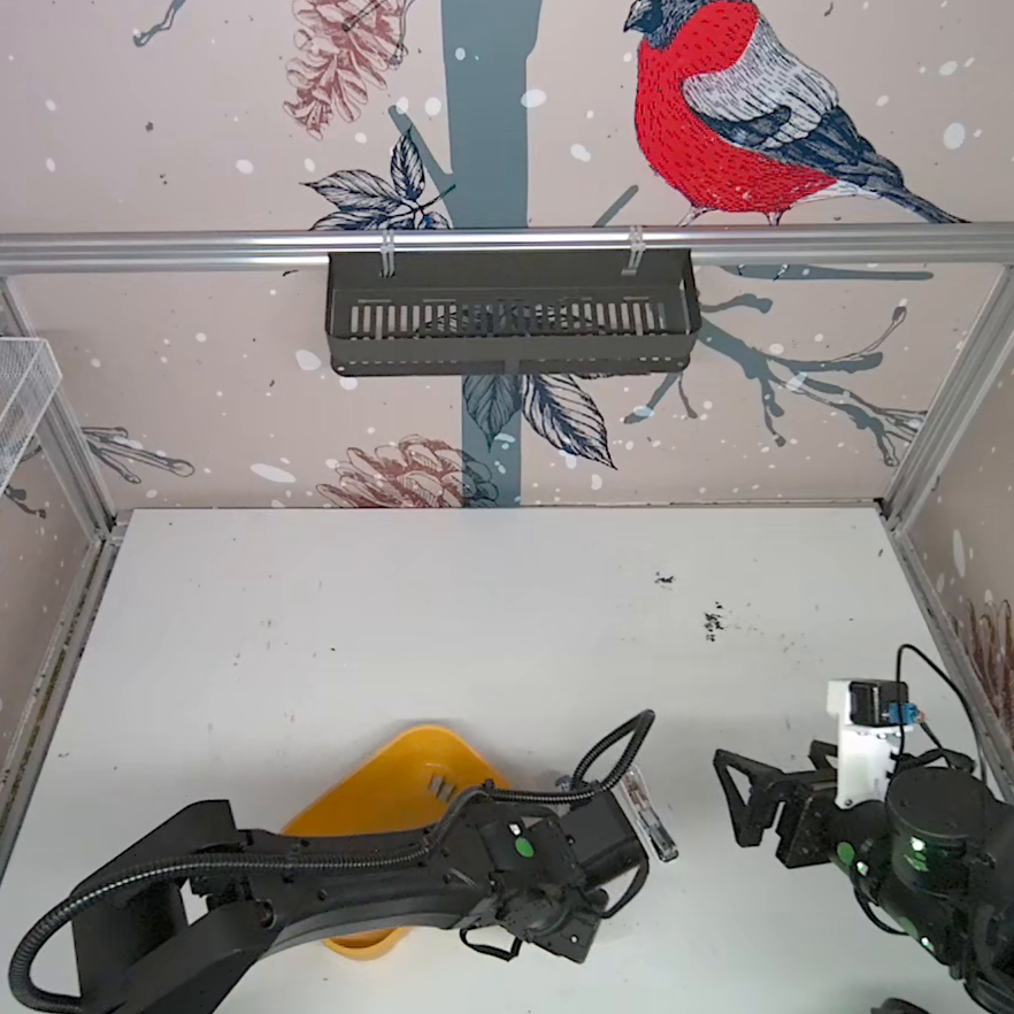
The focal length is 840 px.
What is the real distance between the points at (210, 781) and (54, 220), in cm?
65.7
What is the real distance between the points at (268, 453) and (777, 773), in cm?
84.7
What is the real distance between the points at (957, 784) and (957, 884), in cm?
5.8
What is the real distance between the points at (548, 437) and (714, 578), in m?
0.305
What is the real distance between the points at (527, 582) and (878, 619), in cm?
47.0
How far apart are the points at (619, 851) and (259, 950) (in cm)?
31.2
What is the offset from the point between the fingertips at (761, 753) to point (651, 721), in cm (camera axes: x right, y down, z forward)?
-9.5, -2.9, -1.0
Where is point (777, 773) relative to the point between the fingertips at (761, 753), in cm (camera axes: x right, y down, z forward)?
-2.5, -0.7, -10.1
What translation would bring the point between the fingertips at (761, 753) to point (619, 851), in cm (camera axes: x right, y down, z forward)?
-13.2, 6.3, -6.1
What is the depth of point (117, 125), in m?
0.863
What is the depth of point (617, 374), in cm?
111.6
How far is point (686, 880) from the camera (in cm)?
89.0
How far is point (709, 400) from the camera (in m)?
1.146
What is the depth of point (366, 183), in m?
0.922
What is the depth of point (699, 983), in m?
0.824
